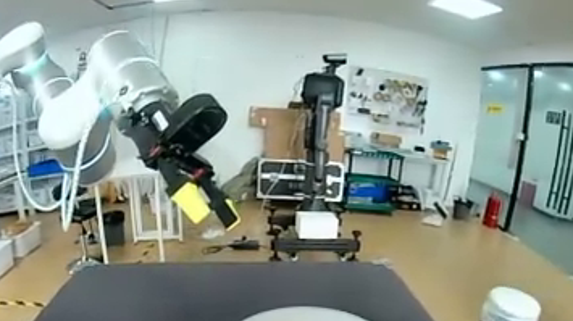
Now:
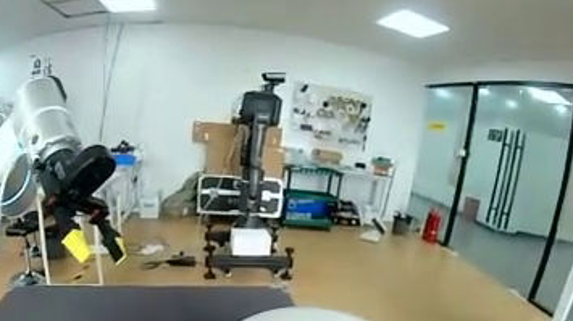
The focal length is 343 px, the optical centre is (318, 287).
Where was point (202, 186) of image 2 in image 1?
[262, 170]
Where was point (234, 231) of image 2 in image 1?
[300, 214]
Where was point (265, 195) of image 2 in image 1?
[328, 179]
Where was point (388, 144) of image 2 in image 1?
[446, 127]
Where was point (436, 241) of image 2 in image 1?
[497, 226]
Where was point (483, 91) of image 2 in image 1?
[538, 73]
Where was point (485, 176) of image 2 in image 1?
[544, 160]
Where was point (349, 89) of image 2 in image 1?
[404, 72]
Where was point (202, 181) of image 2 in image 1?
[262, 166]
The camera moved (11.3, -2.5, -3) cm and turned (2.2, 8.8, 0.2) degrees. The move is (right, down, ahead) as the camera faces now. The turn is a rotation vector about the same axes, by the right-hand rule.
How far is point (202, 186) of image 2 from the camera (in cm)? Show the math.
In image 1: (262, 170)
Lens distortion: too large to triangulate
Depth by eye ≈ 348.0 cm
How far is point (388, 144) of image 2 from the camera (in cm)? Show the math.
In image 1: (446, 127)
Lens distortion: too large to triangulate
Depth by eye ≈ 457.7 cm
